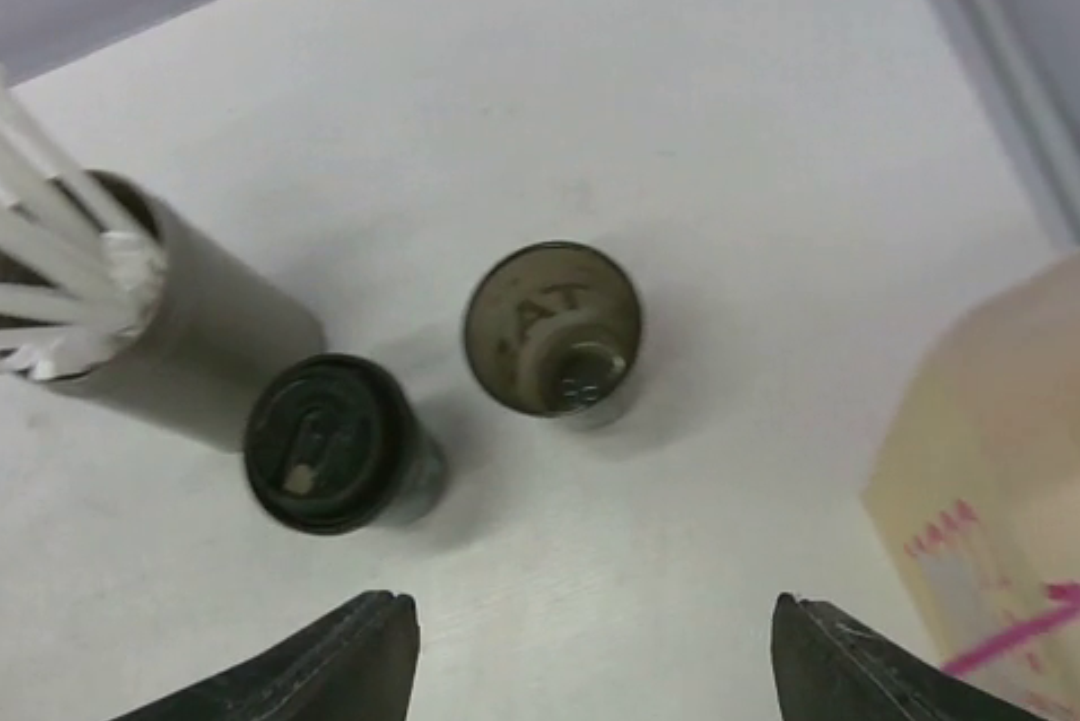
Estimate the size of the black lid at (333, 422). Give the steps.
True size ≈ 8.6 cm
Edge pixels: (299, 526), (356, 357)
Apparent size = √((356 − 299)² + (526 − 357)²) = 178 px
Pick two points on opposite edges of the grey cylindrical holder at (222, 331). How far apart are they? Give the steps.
True size ≈ 9.6 cm
Edge pixels: (155, 423), (216, 245)
Apparent size = √((216 − 155)² + (423 − 245)²) = 188 px
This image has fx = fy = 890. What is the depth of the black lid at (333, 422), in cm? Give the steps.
Depth = focal length × true size ÷ apparent size = 890 × 8.6 ÷ 178 = 43.0 cm
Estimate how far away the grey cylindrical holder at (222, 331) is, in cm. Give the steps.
Depth = focal length × true size ÷ apparent size = 890 × 9.6 ÷ 188 = 45.4 cm
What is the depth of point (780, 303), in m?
0.506
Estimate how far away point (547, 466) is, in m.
0.510
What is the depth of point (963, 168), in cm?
50.4
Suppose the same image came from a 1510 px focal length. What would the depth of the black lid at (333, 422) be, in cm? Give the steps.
Depth = focal length × true size ÷ apparent size = 1510 × 8.6 ÷ 178 = 73.0 cm
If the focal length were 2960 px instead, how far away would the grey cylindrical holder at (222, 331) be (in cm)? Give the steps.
Depth = focal length × true size ÷ apparent size = 2960 × 9.6 ÷ 188 = 151.1 cm
